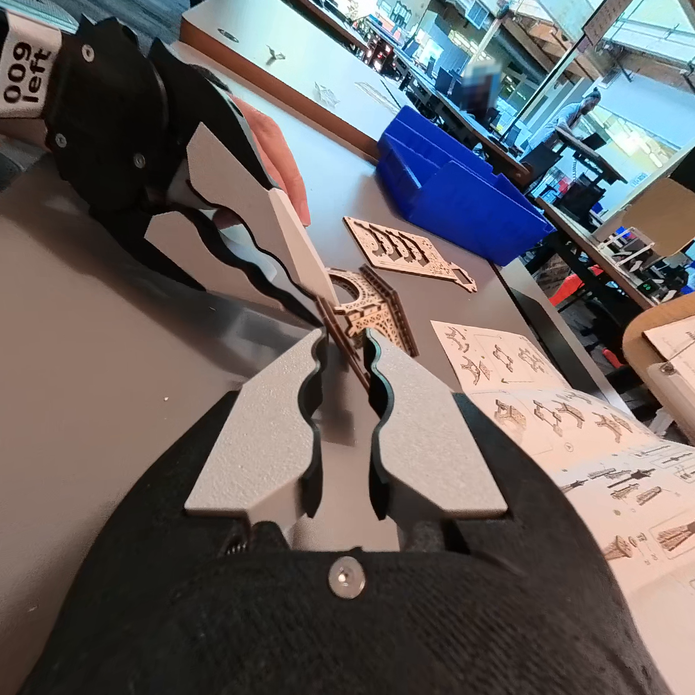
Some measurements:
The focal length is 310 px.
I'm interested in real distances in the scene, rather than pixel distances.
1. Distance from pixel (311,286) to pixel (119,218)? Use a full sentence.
Between pixel (119,218) and pixel (311,286), the distance is 10.8 centimetres.
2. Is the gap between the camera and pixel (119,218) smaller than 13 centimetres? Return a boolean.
false
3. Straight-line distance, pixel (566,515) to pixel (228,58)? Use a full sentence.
The real-world distance between pixel (566,515) and pixel (228,58) is approximately 71.9 centimetres.
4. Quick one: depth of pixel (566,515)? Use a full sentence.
Measured from the camera, pixel (566,515) is 6.1 centimetres away.
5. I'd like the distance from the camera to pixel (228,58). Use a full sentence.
The scene depth at pixel (228,58) is 52.3 centimetres.
